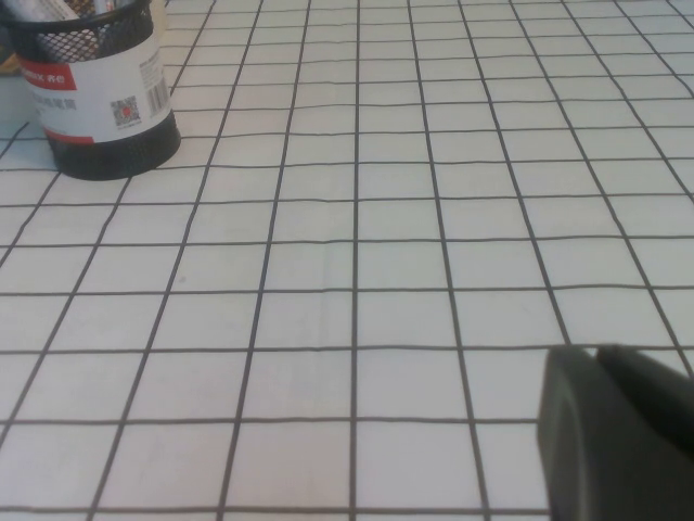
nearer the camera? the pen holder at pixel (103, 103) or point (156, 333)
(1) point (156, 333) (2) the pen holder at pixel (103, 103)
(1)
What's the distance from my viewpoint to point (663, 30)?
(1) 0.555 m (2) 0.288 m
(1)
Give the range difference of point (371, 138) relative to point (63, 473).
(1) 0.094 m (2) 0.183 m (3) 0.048 m (4) 0.355 m
(2)
